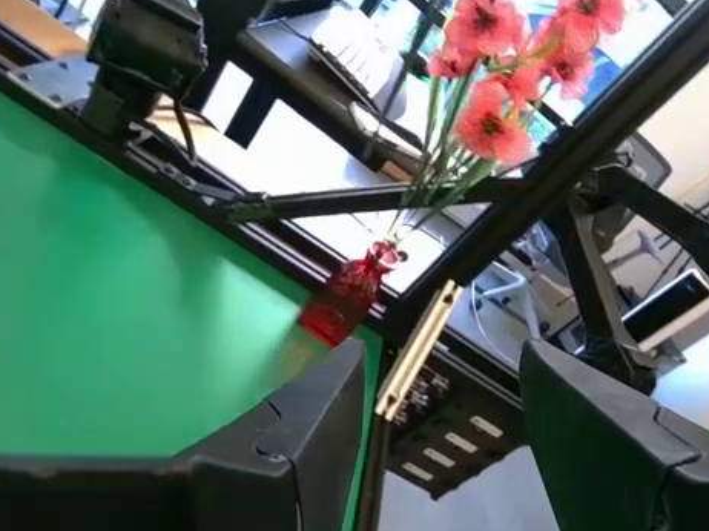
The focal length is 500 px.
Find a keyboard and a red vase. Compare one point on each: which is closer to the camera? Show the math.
Keyboard: pixel (353, 51), depth ≈ 94.4 cm
Red vase: pixel (336, 309), depth ≈ 50.6 cm
Compare the depths: 50.6 < 94.4
Answer: red vase
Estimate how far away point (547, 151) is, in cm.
44.7
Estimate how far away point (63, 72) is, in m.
0.49
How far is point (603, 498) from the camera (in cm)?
6.8
